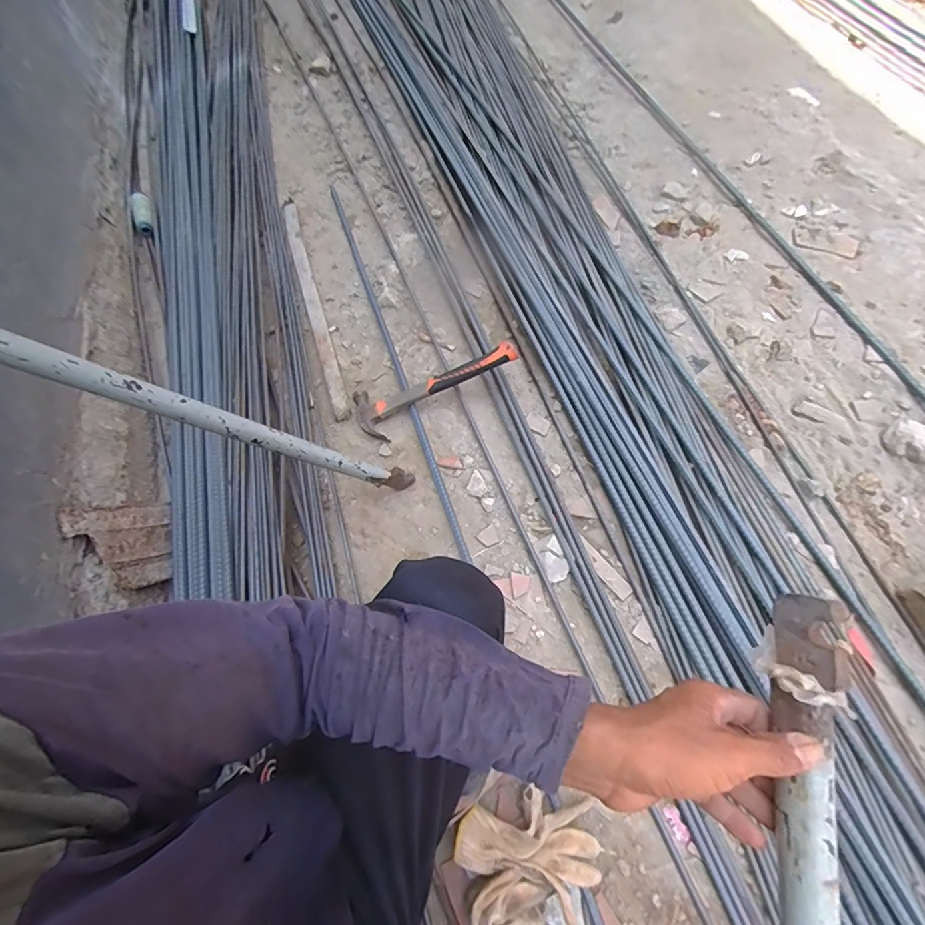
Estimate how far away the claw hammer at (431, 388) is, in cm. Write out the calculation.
Opposite edges: (356, 413), (518, 358)
True span parallel to the image plane ≈ 32.4 cm
Span in the image = √((518 − 356)² + (413 − 358)²) = 171 px
Focal length ≈ 480 px
Depth = focal length × true span ÷ span in the image = 480 × 32.4 ÷ 171 = 90.9 cm
